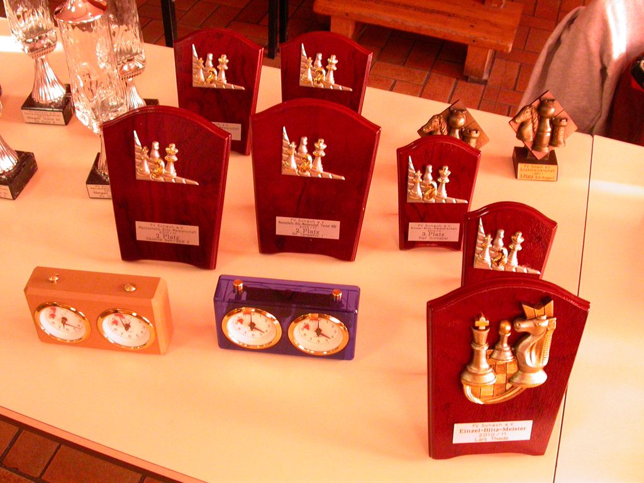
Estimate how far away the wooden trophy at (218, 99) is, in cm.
126.8
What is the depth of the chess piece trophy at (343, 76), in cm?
126.6
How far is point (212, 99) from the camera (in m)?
1.255
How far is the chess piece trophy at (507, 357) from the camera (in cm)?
83.4
